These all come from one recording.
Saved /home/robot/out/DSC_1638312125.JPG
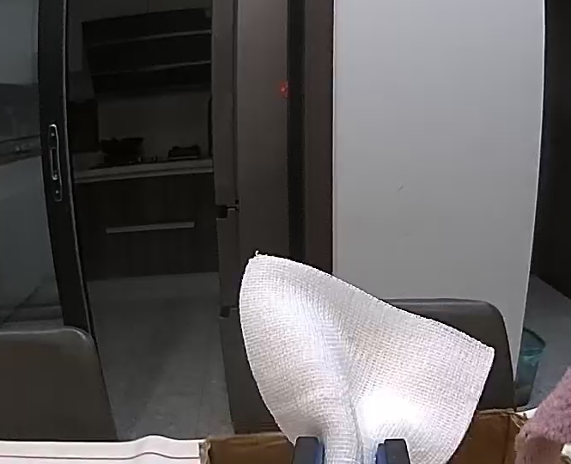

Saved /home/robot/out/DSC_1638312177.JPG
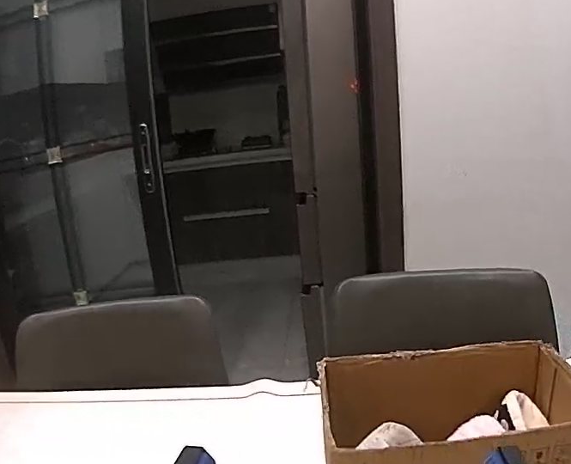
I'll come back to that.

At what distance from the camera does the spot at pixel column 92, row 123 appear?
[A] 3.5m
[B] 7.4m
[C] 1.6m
C

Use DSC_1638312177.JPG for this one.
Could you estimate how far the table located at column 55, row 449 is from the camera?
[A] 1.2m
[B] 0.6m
B

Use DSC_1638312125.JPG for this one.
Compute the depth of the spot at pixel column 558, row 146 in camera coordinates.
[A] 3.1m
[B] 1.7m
A

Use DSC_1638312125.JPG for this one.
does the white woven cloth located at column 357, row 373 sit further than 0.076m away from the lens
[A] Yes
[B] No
A

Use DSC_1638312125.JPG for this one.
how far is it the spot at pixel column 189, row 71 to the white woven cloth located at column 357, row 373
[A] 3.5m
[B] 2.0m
A

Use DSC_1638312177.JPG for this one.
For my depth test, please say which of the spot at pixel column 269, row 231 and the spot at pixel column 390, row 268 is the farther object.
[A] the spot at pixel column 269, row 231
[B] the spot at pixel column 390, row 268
A

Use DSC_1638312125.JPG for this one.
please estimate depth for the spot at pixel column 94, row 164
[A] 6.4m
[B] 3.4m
B

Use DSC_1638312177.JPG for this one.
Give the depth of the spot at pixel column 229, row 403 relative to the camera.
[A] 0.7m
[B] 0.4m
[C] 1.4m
A

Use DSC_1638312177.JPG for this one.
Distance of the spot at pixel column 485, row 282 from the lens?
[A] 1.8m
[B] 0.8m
B

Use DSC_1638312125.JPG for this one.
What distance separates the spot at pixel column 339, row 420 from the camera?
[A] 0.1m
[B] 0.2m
A

